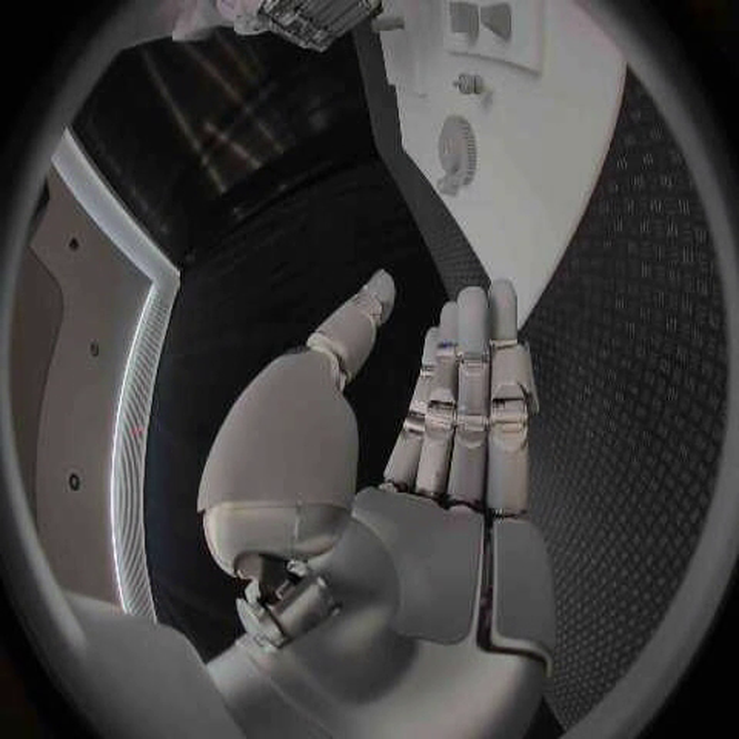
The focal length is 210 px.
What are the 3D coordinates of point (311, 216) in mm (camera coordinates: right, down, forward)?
(-361, -738, 1099)

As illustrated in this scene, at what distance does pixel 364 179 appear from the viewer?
43.54 inches

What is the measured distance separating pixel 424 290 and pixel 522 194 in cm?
73.6

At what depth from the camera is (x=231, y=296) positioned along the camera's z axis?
1066 mm

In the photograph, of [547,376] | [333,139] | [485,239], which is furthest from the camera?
[333,139]

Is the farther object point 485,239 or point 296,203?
point 296,203

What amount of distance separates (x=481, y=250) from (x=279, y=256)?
1151 mm

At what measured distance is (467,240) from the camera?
235 millimetres

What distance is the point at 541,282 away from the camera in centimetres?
12.9

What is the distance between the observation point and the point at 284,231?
1.121 metres

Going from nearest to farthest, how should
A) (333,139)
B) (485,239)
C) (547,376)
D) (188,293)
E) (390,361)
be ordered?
(547,376)
(485,239)
(390,361)
(333,139)
(188,293)

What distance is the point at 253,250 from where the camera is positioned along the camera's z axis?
45.22 inches

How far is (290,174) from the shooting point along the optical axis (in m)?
1.094

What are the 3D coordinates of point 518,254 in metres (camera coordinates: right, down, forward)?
(0.128, -0.082, 0.148)

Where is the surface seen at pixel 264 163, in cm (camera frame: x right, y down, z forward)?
(-68.4, -104.7, 97.8)

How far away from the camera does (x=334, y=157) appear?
3.481 ft

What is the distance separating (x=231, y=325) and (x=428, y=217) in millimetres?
1085

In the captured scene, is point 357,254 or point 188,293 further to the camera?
point 188,293

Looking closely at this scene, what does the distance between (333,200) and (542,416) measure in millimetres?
1327

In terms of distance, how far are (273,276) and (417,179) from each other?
3.119 feet

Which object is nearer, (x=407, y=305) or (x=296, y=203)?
(x=407, y=305)

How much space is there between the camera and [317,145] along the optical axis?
973mm

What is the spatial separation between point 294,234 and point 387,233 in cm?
55.5
